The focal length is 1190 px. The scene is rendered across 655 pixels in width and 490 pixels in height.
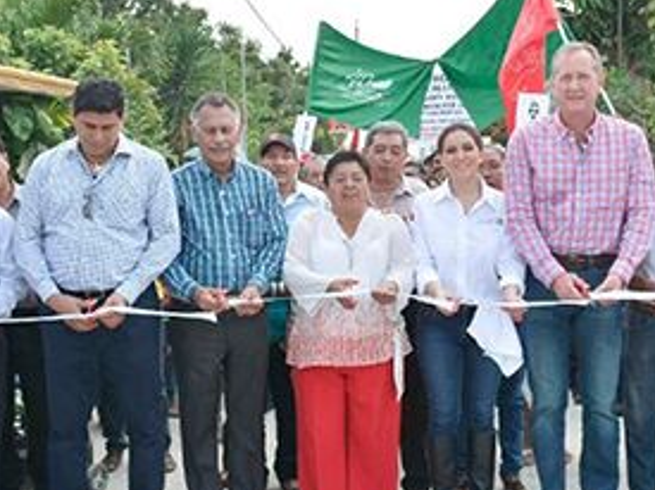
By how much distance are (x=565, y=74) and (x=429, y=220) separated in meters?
0.89

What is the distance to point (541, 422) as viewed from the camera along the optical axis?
5.15 meters

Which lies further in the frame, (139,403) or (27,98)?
(27,98)

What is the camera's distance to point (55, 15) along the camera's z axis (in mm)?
15994

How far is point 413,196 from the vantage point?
19.6ft

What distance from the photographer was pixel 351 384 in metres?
5.22

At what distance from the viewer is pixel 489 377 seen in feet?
17.1

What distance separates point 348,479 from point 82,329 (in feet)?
4.44

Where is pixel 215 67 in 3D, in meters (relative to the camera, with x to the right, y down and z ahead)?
(-2.61, -4.14, 27.73)

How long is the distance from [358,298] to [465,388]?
66cm

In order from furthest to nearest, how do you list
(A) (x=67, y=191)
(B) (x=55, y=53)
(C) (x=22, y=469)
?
(B) (x=55, y=53)
(C) (x=22, y=469)
(A) (x=67, y=191)

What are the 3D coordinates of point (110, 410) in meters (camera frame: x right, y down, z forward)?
(-1.12, 0.86, 6.20)

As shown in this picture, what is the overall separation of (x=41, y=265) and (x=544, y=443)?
7.41 feet

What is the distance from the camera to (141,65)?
942 inches

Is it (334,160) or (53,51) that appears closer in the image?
(334,160)

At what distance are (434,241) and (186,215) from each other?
1.10m

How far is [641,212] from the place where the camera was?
5.00 metres

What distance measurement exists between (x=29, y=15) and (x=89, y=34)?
2569 millimetres

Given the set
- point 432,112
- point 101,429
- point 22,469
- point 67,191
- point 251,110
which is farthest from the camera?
point 251,110

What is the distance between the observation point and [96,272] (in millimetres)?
4875

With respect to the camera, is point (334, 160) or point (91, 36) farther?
point (91, 36)

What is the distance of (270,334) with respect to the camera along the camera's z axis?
18.7 feet

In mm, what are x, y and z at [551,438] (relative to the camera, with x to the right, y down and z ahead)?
(968, 839, 5139)
